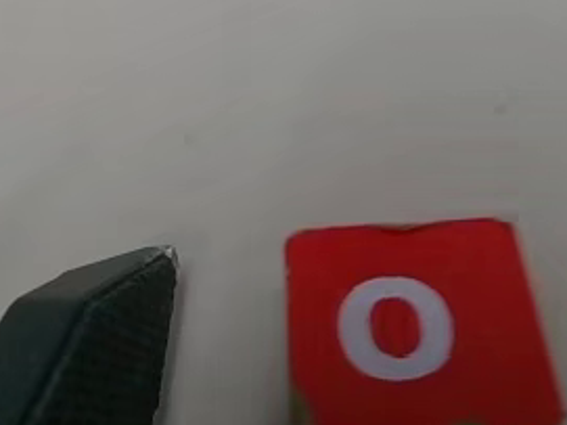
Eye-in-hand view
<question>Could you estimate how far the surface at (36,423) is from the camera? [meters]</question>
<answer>0.066 m.</answer>
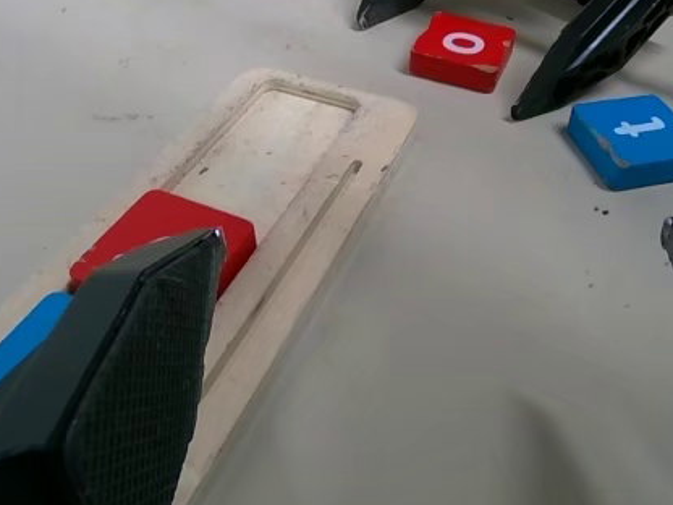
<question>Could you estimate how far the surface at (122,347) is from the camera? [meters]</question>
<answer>0.069 m.</answer>
